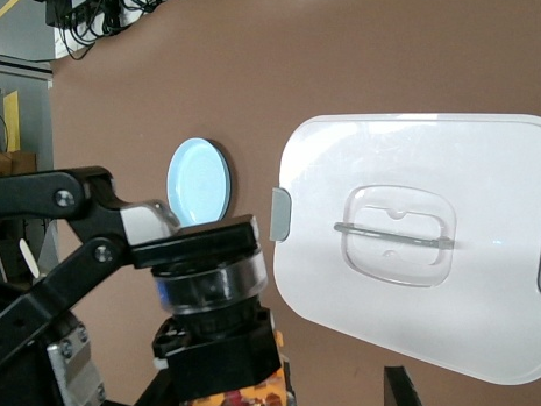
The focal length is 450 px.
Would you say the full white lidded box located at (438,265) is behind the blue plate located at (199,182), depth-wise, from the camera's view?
No
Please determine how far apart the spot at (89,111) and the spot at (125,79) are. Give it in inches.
Going straight from the spot at (89,111) to the spot at (125,79) covers 7.4 in.
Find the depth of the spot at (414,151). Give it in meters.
The camera sees the spot at (414,151) at a depth of 0.428 m.
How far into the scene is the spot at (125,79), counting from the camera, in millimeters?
From the lens, the spot at (125,79) is about 1094 mm away.
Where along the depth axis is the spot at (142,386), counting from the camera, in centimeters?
From where the picture was taken, the spot at (142,386) is about 107.4 cm away.
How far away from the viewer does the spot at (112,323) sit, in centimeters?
The spot at (112,323) lies at roughly 116.3 cm from the camera.
